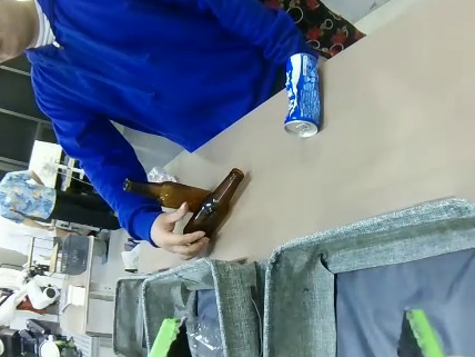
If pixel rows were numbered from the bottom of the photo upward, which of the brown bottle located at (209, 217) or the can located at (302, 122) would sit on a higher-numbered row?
the can
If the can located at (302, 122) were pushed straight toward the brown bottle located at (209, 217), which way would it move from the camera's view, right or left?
left
